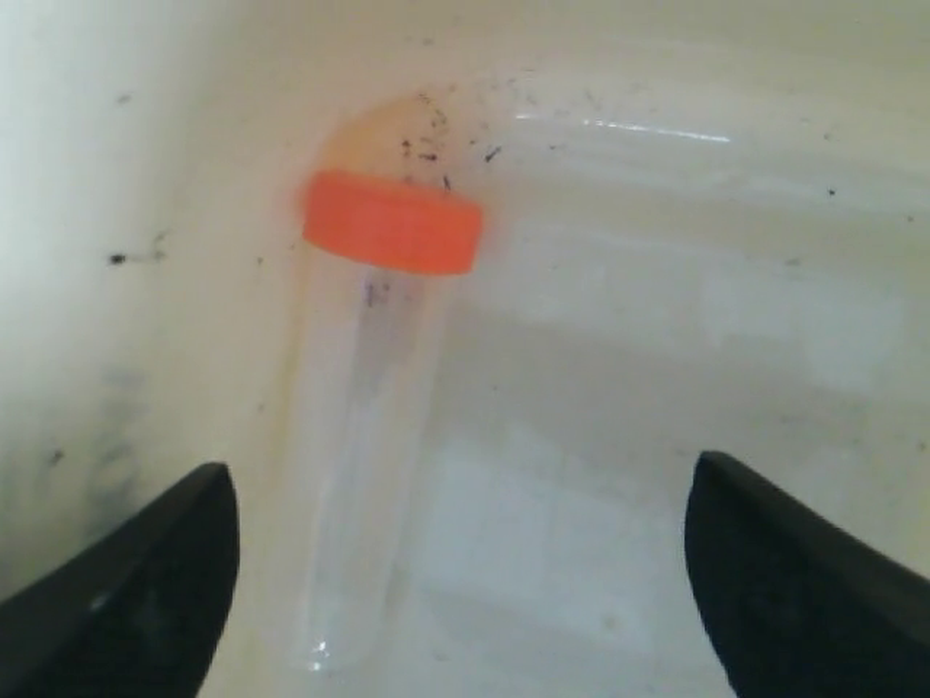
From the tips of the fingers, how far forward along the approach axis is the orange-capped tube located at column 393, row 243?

1 inch.

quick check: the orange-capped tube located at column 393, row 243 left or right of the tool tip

Left.

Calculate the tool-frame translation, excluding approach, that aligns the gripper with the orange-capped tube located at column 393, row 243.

It's 1.2 cm to the left and 3.8 cm up.

